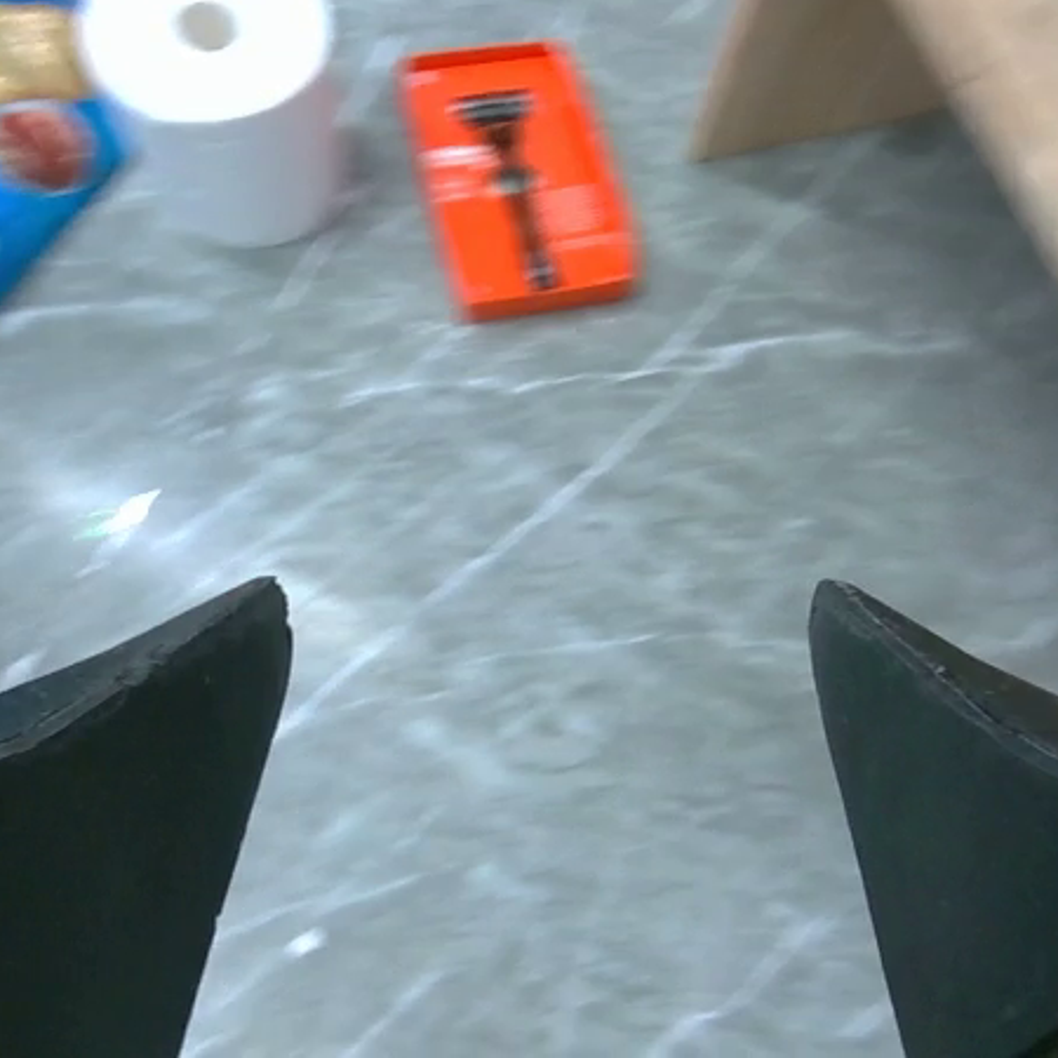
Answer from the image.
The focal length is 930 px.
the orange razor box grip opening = 0.107 m
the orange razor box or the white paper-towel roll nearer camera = The white paper-towel roll
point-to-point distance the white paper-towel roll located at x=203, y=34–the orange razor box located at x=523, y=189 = 0.179 m
